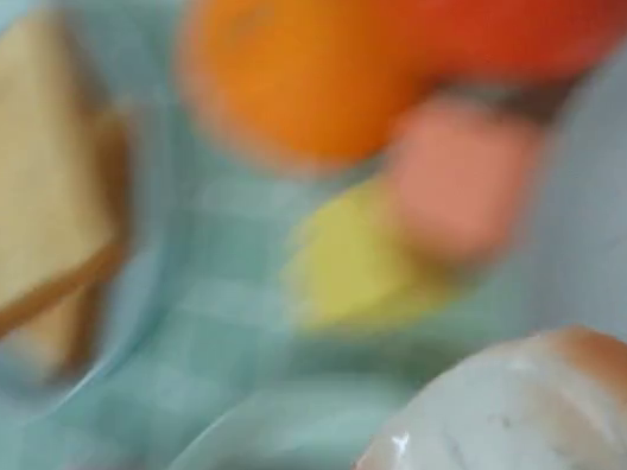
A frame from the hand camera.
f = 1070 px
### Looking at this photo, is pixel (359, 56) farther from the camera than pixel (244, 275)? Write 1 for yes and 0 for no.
0

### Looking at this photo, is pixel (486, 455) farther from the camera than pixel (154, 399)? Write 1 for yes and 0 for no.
0

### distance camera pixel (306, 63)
30.0 centimetres

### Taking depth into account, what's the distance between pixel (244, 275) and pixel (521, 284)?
12.1 centimetres

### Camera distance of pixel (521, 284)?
29.1 centimetres

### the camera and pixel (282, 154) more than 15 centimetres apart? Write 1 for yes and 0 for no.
1

